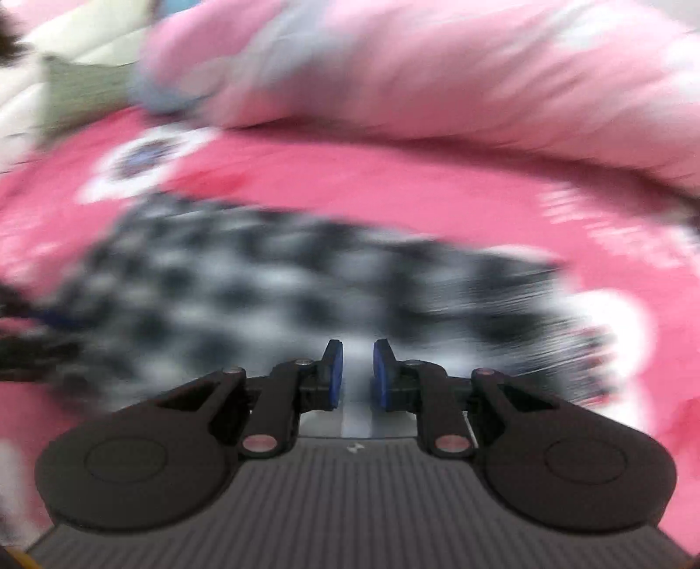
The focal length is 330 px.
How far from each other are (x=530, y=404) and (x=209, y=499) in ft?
0.259

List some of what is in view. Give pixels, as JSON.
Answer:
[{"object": "pink cover", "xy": [437, 197]}]

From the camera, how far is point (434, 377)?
93mm

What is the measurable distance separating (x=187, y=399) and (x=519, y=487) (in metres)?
0.082

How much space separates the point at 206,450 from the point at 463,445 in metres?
0.052

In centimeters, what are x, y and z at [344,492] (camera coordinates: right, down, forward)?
(-0.2, 3.2, 4.9)

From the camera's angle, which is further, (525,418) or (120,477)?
(525,418)

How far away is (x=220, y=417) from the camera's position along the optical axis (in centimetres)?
7.0

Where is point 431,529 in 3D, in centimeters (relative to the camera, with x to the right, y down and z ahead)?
(1.1, 3.5, 4.0)

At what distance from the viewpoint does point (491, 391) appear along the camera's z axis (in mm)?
81

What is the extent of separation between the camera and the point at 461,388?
89 mm

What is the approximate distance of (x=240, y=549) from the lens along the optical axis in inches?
1.39

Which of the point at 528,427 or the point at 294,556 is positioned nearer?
the point at 294,556

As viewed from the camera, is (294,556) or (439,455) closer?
(294,556)

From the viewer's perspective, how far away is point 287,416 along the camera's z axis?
0.071 m

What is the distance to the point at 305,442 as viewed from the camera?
62 mm

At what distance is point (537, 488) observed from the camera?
0.146 feet
